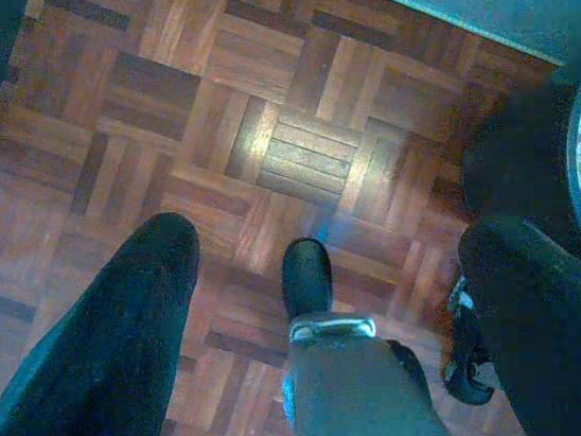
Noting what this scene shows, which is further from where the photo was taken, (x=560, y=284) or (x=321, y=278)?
(x=321, y=278)

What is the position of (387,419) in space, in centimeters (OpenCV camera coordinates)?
(4.5, 9.4, 20.1)

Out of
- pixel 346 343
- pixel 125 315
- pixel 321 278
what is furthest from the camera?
pixel 321 278

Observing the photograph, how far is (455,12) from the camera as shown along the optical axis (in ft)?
1.993

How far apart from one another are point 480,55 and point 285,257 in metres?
0.421

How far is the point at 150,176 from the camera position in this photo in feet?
2.115

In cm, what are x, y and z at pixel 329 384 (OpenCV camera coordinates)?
(2.2, 9.5, 24.5)

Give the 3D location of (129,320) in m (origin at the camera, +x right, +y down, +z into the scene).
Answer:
(-0.024, 0.015, 0.065)

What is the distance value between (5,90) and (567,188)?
0.718 metres

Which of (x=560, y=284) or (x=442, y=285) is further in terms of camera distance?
(x=442, y=285)

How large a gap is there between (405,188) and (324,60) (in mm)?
226

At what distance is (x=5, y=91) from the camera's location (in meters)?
0.632

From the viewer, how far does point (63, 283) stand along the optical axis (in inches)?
25.61

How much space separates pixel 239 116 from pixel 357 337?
42.6 cm

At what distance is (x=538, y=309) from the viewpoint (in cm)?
7.2

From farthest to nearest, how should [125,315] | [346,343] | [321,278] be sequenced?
[321,278] → [346,343] → [125,315]

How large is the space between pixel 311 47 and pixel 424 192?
0.276m

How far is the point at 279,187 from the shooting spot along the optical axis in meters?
0.651

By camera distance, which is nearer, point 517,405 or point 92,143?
point 517,405

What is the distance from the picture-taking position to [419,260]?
0.661 meters

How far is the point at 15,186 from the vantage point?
64.1cm

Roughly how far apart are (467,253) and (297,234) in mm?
553

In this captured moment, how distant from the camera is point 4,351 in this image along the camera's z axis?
0.657m
